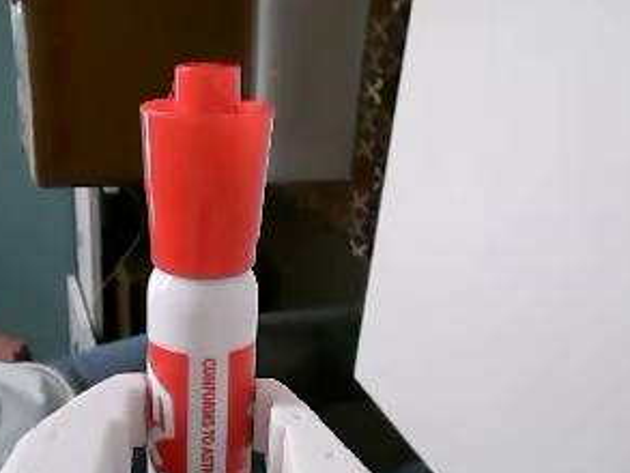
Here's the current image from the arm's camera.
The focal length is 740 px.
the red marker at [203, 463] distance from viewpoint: 143 mm
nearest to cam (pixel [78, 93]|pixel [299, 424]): pixel [299, 424]
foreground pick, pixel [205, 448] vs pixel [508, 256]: pixel [205, 448]
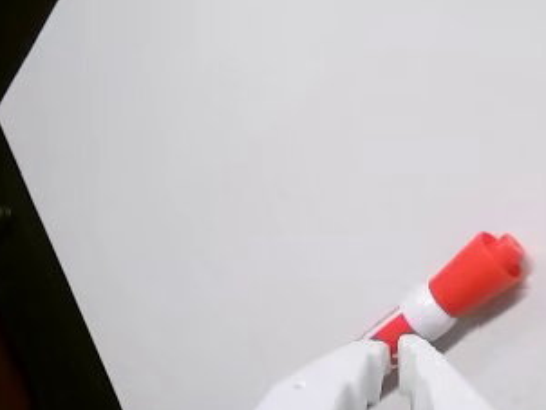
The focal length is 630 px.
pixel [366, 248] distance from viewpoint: 231 mm
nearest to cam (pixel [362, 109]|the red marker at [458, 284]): the red marker at [458, 284]
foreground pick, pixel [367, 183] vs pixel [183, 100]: pixel [367, 183]
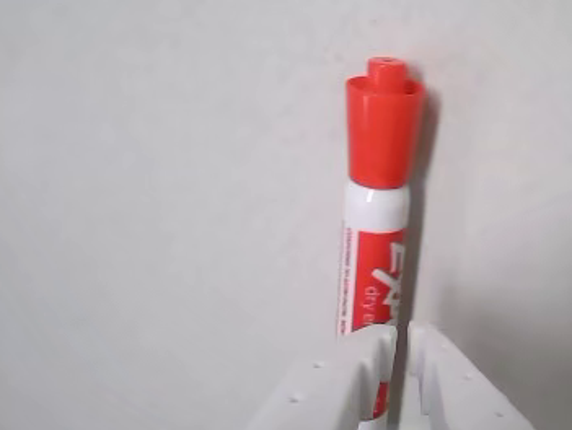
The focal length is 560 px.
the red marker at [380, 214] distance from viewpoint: 132 mm
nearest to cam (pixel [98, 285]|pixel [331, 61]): pixel [331, 61]
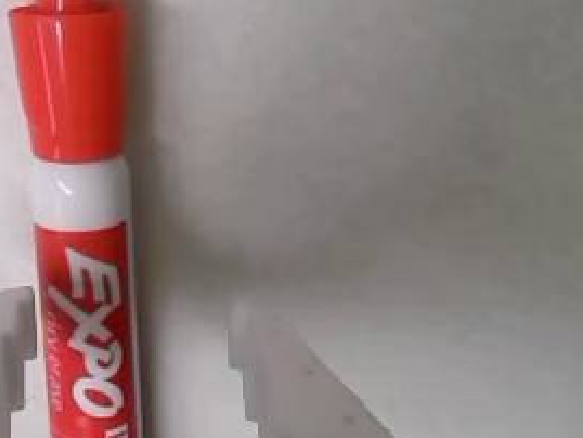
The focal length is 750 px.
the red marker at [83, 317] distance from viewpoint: 136 mm
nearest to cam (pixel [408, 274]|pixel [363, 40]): pixel [363, 40]
